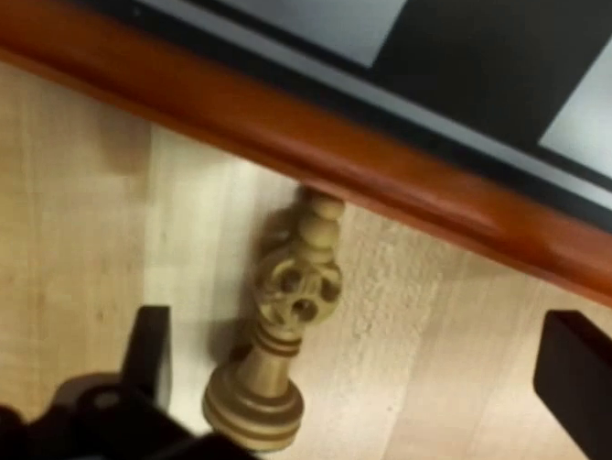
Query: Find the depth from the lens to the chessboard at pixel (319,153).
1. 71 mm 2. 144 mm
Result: 2
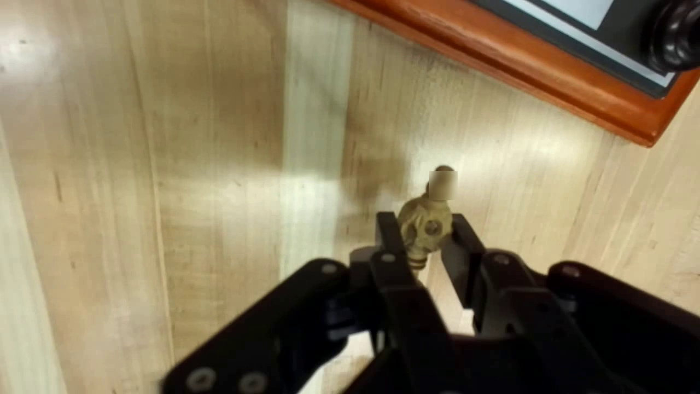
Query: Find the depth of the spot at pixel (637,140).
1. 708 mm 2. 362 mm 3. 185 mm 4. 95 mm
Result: 3
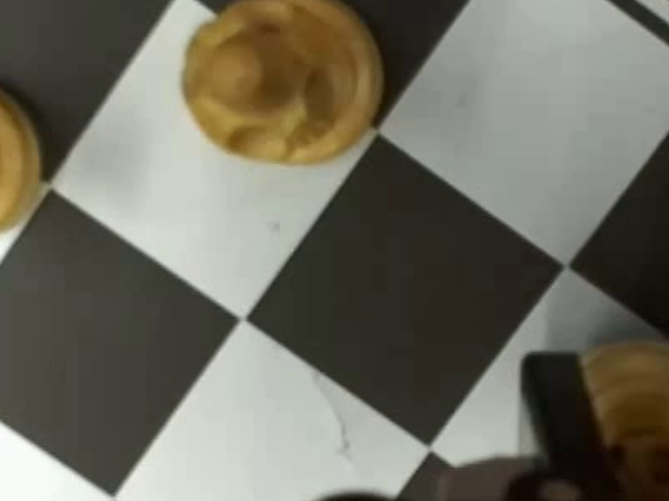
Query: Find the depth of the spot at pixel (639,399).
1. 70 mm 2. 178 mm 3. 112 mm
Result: 2
